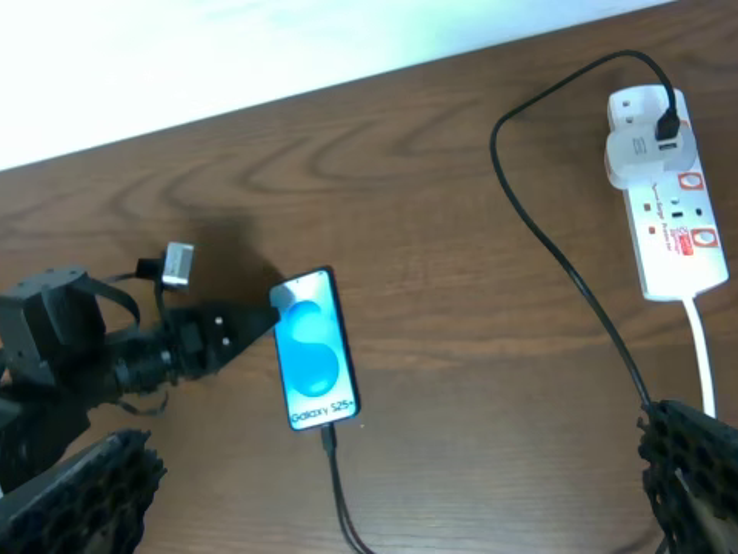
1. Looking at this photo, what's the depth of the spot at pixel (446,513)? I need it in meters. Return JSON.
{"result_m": 0.447}
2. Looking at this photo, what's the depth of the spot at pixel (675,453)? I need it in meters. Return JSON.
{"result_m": 0.084}
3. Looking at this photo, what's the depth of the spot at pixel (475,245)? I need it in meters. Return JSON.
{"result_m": 0.505}
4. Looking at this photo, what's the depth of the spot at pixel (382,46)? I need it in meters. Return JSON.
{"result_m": 0.558}
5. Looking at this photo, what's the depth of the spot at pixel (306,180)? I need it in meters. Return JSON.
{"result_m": 0.590}
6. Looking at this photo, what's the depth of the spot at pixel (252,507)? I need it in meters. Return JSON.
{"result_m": 0.504}
